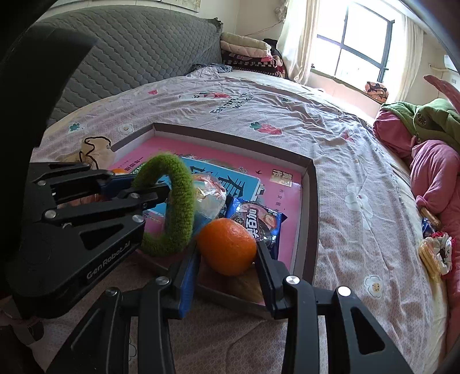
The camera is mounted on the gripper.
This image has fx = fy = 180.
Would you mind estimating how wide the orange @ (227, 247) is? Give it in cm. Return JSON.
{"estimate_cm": 3.8}
